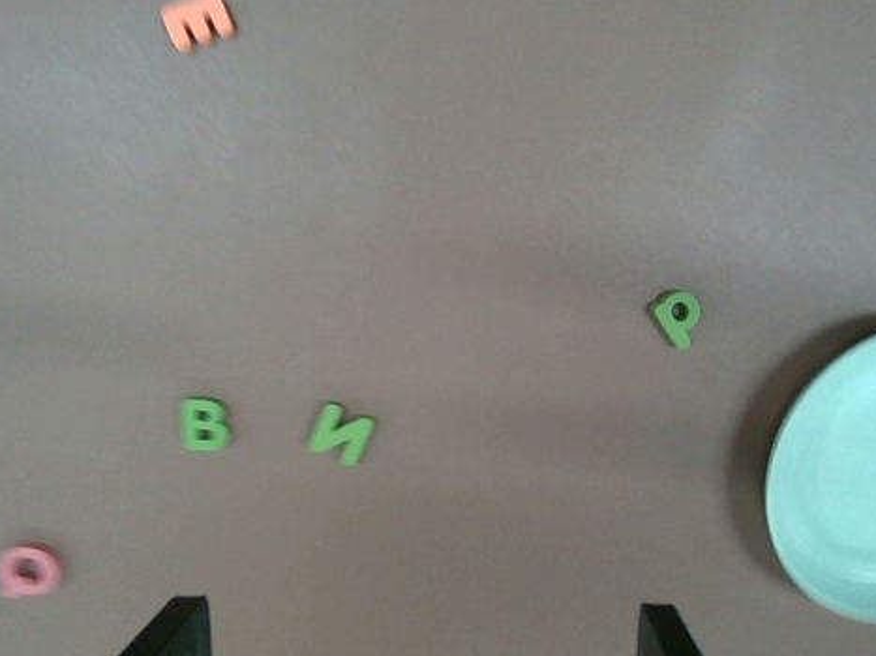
What's the left-right separation from the fingertips to the small green letter @ (205, 417)?
1) left 15.2 cm 2) right 15.2 cm
1
Robot, how far up or down in your own frame do you need to shift to line up with the small green letter @ (205, 417), in centimeters?
up 0.6 cm
would 16 cm of forward travel leave the gripper short of the small green letter @ (205, 417)
1) Yes 2) No
1
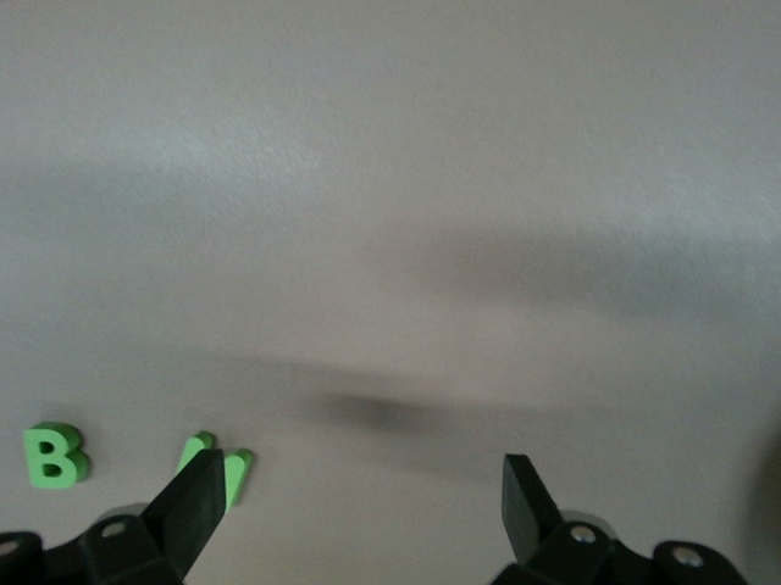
What's the left-right separation from the fingertips to the small green letter @ (57, 463)?
1) left 15.1 cm 2) right 15.1 cm
1
would 4 cm of forward travel leave the gripper short of the small green letter @ (57, 463)
1) No 2) Yes
2
